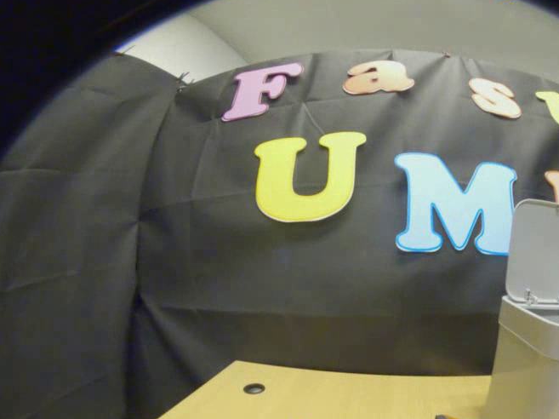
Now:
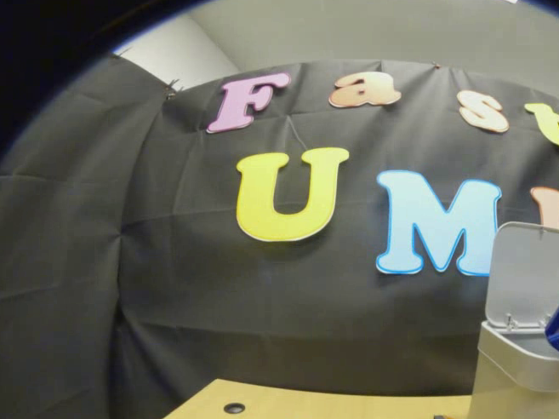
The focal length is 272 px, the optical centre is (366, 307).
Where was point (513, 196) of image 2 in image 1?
[528, 179]
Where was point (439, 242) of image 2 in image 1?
[457, 221]
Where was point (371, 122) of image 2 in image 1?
[386, 108]
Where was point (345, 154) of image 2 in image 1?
[362, 138]
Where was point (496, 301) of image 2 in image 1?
[515, 277]
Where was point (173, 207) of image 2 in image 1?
[191, 193]
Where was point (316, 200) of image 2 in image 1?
[335, 182]
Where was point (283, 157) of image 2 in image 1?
[301, 142]
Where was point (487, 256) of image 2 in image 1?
[505, 234]
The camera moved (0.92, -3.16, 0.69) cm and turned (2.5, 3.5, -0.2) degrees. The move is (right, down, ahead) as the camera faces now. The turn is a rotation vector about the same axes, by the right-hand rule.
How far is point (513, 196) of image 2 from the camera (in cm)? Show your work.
Match in image 1: (528, 179)
Lens distortion: too large to triangulate
Depth by eye: about 63.5 cm
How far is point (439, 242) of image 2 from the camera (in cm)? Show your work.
Match in image 1: (457, 221)
Lens distortion: too large to triangulate
Depth by eye: about 66.7 cm
